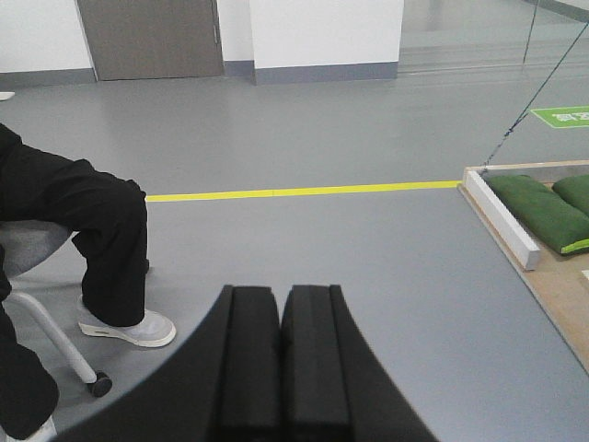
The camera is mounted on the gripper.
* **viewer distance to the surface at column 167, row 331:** 125.3 cm
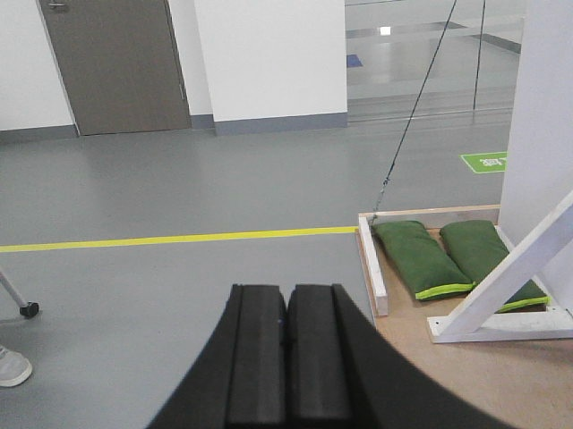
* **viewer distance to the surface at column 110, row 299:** 163.4 cm
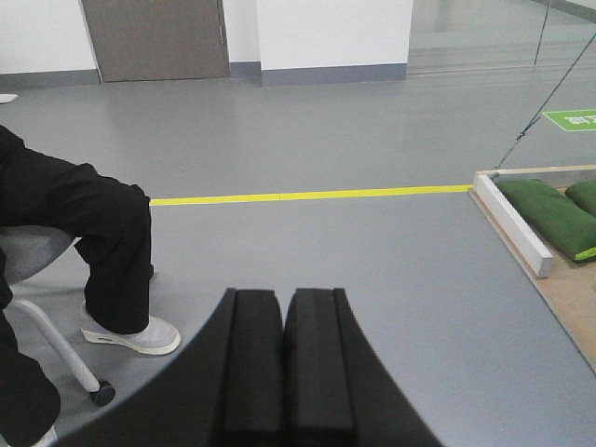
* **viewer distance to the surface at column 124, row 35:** 315.6 cm
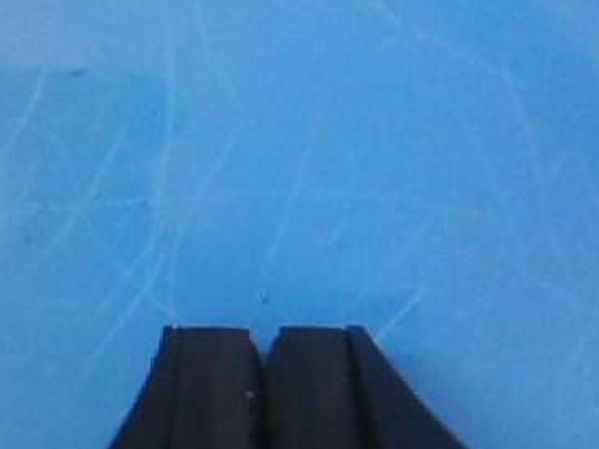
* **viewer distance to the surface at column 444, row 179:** 13.0 cm
